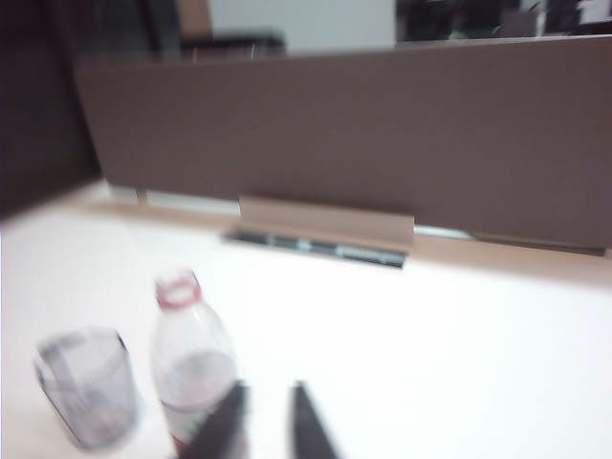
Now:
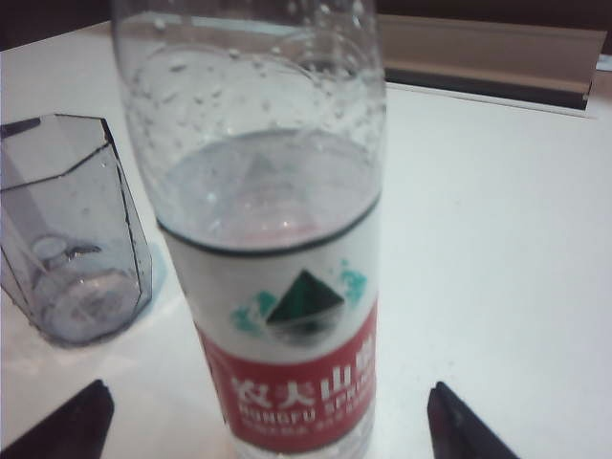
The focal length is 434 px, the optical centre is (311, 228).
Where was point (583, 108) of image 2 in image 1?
[401, 267]
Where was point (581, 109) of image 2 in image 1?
[399, 268]
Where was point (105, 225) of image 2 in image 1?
[115, 386]
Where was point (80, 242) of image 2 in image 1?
[103, 396]
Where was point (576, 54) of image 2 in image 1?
[398, 227]
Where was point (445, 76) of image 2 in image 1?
[322, 240]
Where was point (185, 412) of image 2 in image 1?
out of view
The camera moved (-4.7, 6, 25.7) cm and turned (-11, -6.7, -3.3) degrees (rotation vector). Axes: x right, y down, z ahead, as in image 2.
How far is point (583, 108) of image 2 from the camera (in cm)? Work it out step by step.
Same point in image 1: (401, 267)
Lens distortion: small
Without the rotation = (401, 267) rotated by (11, 6.7, 3.3) degrees = (456, 190)
Shift in x = 456 - 583 = -127 px
Pixels from centre = 456 - 311 = 145 px
Depth = (focal length * move right - pixels from centre * move ahead) / shift = (434 * (-4.7) - 145 * 25.7) / (-127) = (-2039.8 - 3726.5) / (-127) = -5766.3 / (-127) = 45.4 cm
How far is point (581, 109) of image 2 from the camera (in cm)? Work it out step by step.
Same point in image 1: (399, 268)
Lens distortion: small
Without the rotation = (399, 268) rotated by (11, 6.7, 3.3) degrees = (453, 191)
Shift in x = 453 - 581 = -128 px
Pixels from centre = 453 - 311 = 142 px
Depth = (focal length * move right - pixels from centre * move ahead) / shift = (434 * (-4.7) - 142 * 25.7) / (-128) = (-2039.8 - 3649.4) / (-128) = -5689.2 / (-128) = 44.4 cm
